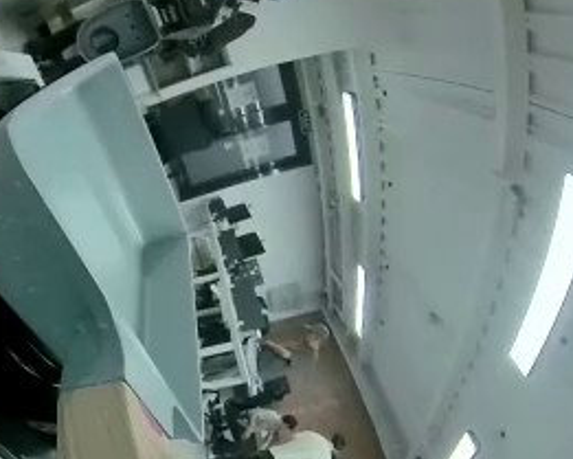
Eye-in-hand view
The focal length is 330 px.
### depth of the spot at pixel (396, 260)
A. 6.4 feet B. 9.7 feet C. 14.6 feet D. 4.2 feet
C. 14.6 feet

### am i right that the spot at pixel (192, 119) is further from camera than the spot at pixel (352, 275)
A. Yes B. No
B. No

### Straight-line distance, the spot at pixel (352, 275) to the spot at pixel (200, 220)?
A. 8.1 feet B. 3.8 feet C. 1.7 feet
A. 8.1 feet

